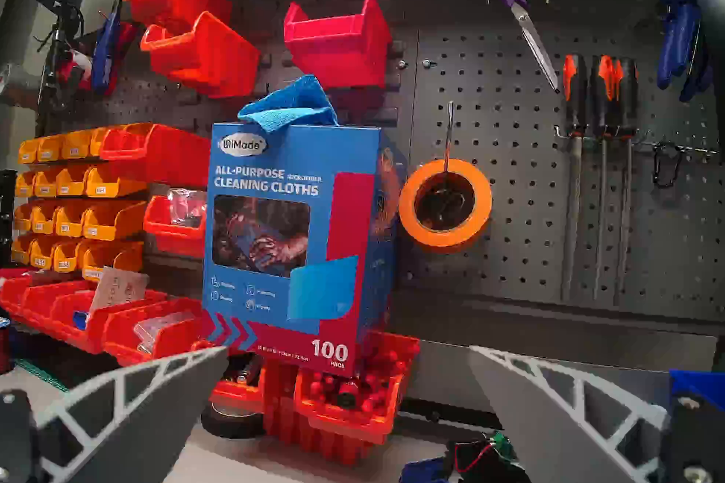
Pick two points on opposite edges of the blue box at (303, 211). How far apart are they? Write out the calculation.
Physical size ≈ 23.2 cm
Opposite edges: (291, 362), (311, 126)
Size in pixels = √((311 - 291)² + (362 - 126)²) = 237 px
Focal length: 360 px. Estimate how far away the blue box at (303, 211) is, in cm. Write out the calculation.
Distance from the camera = focal length · physical size / size in pixels = 360 · 23.2 / 237 = 35.2 cm
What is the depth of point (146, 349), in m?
0.468
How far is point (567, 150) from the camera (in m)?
0.432
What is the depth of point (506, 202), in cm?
45.9
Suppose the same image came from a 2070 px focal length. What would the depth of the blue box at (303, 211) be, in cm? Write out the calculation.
Distance from the camera = focal length · physical size / size in pixels = 2070 · 23.2 / 237 = 202.6 cm
